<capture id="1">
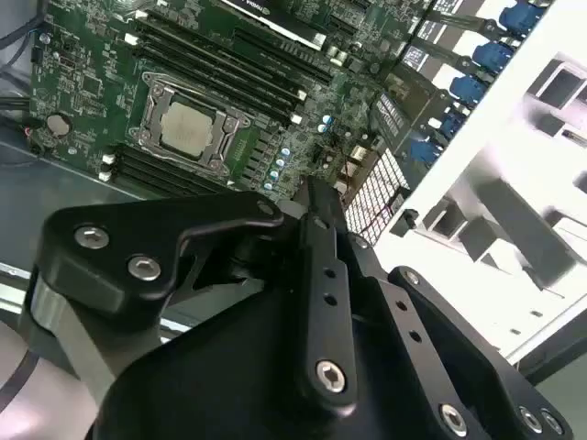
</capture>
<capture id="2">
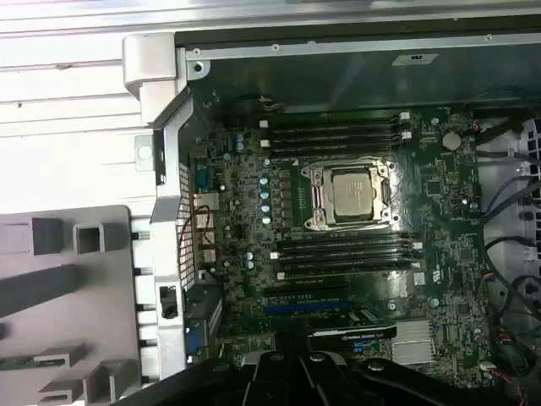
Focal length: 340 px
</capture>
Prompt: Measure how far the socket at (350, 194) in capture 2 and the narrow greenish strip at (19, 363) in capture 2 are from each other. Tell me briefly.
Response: Close to 38.9 centimeters.

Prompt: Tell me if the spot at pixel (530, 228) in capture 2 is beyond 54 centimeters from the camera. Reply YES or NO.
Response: NO.

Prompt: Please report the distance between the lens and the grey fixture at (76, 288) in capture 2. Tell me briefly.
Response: Depth: 36.1 centimeters.

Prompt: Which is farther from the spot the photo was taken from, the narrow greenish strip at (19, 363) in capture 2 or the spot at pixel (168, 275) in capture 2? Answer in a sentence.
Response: The more distant is the narrow greenish strip at (19, 363) in capture 2.

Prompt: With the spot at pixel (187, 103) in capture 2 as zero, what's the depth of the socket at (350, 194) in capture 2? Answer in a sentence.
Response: The socket at (350, 194) in capture 2 sits 13.0 centimeters further back.

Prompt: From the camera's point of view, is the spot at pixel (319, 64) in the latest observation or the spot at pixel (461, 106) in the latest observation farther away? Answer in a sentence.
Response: The spot at pixel (461, 106) in the latest observation is further.

